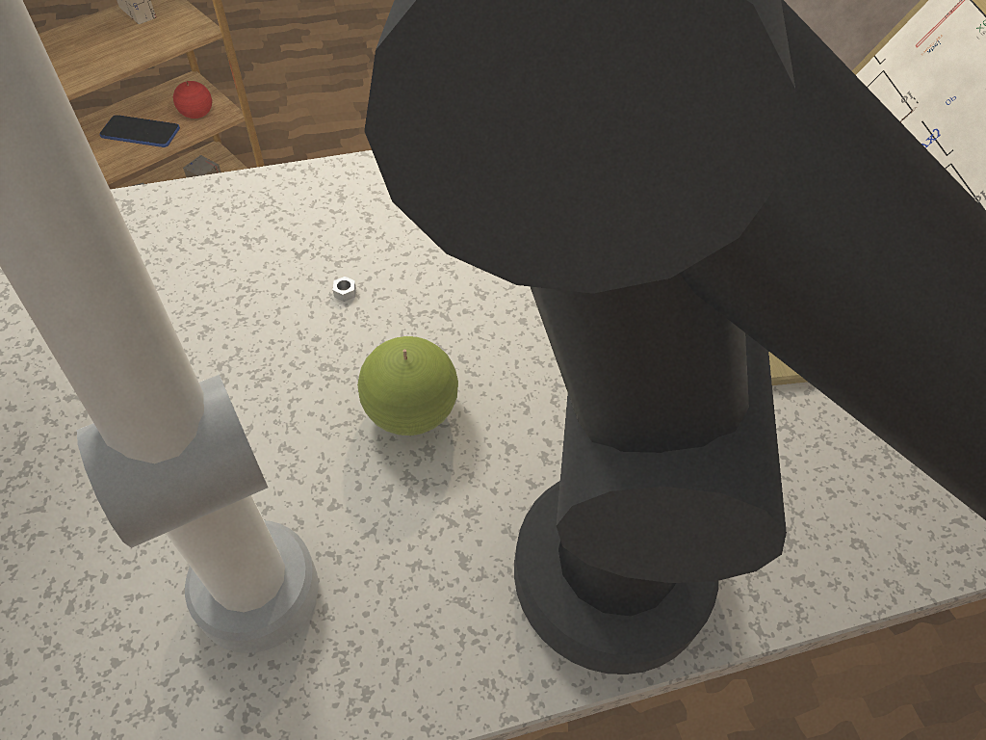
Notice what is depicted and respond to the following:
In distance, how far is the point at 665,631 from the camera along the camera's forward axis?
0.517m

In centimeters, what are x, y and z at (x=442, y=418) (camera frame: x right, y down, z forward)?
(-3.9, 3.8, 61.1)

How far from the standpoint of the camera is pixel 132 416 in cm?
34.8

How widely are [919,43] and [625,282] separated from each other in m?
0.696

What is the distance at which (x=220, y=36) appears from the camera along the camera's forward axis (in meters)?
1.597

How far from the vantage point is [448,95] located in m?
0.193

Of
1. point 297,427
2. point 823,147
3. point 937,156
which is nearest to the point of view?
point 823,147

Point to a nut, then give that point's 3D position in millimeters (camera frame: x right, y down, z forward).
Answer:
(343, 284), at (-139, -79, 725)

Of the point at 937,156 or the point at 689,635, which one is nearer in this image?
the point at 689,635

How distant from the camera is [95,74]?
4.921 feet

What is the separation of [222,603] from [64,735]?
129 mm

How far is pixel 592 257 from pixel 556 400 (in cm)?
43.6

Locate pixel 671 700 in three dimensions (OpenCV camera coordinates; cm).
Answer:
(28.8, 53.2, 126.4)

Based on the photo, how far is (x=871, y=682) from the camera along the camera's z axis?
1290 mm

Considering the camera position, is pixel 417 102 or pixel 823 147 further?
pixel 823 147

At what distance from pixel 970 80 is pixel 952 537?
1.335 feet

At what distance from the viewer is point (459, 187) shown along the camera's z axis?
21.6 cm

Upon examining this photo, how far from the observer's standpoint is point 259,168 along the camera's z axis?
82.1 cm
